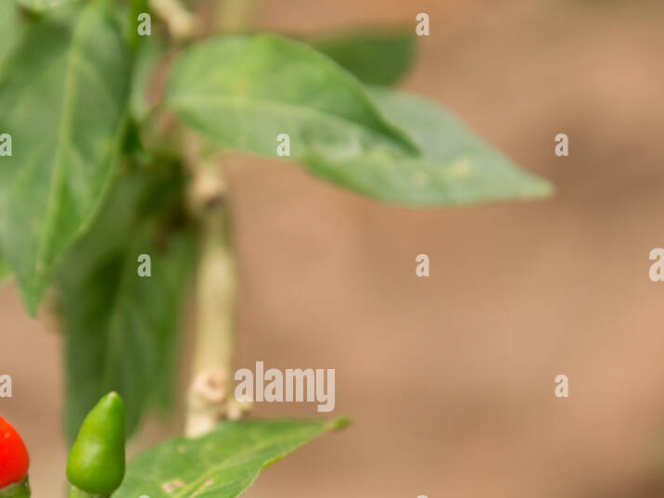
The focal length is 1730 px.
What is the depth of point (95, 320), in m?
0.390
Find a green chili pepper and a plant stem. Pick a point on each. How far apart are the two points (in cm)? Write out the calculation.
Green chili pepper: pixel (99, 449), depth: about 27.4 cm
Plant stem: pixel (207, 335), depth: about 37.4 cm
Gap in the image plane: about 2.7 cm
Depth gap = 37.4 - 27.4 = 10.0 cm
Straight-line distance = sqrt(gap in the image plane^2 + depth gap^2) = sqrt(2.7^2 + 10.0^2) = 10.4 cm
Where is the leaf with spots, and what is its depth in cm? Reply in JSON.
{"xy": [55, 137], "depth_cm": 33.0}
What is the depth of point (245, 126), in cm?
33.3
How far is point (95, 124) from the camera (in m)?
0.329
